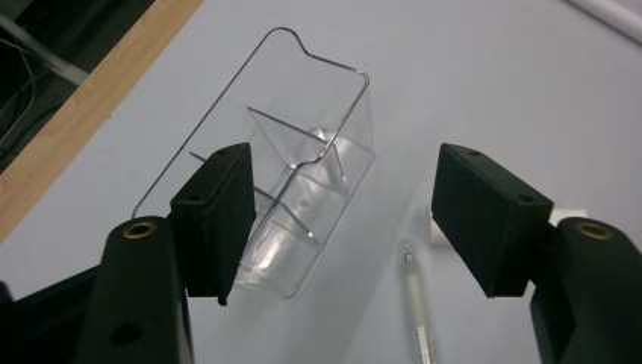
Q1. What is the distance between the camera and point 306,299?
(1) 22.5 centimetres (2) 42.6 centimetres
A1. (1)

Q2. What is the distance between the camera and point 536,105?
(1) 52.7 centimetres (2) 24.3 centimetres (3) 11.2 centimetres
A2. (2)

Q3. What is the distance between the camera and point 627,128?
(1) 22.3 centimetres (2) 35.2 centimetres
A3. (1)

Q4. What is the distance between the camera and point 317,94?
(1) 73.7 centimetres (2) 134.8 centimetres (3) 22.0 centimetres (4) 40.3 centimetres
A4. (3)

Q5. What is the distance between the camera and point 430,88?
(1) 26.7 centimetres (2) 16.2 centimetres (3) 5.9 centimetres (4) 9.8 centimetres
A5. (1)

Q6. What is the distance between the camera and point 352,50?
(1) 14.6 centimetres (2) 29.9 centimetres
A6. (2)

